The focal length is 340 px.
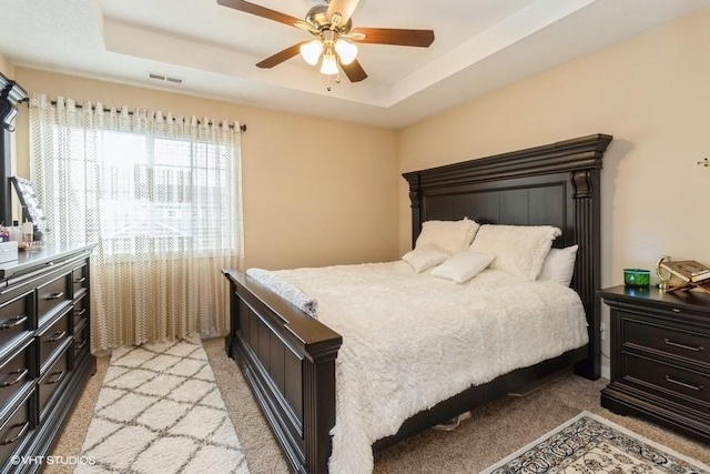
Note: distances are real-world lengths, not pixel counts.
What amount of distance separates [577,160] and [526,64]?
91cm

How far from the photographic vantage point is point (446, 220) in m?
3.70

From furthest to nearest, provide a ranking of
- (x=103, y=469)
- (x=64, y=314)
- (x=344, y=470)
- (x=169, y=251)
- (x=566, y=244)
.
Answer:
(x=169, y=251), (x=566, y=244), (x=64, y=314), (x=103, y=469), (x=344, y=470)

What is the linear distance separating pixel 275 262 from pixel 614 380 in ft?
10.1

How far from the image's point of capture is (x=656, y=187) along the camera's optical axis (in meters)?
2.27

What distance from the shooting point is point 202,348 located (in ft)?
10.2

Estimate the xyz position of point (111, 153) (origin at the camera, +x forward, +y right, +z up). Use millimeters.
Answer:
(2992, -2166, 740)

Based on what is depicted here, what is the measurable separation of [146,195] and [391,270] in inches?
93.7

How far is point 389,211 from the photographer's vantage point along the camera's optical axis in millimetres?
4578

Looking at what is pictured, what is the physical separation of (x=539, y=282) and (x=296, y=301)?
1.84m

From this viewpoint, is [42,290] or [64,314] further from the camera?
[64,314]

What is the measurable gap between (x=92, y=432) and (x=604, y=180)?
3.72 meters

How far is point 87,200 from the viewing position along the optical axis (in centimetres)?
290

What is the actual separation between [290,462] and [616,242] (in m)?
2.61

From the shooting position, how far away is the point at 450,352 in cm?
168

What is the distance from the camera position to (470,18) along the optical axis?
8.07 ft

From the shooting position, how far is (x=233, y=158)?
3480mm

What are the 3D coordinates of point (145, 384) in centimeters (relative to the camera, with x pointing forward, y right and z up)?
(241, -150, -106)

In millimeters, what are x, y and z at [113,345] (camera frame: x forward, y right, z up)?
(3025, -2170, -978)

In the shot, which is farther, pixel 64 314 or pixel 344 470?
pixel 64 314

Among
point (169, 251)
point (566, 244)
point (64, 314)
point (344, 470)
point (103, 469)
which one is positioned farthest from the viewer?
point (169, 251)

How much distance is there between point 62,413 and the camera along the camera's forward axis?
187 centimetres

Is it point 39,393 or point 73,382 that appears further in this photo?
point 73,382
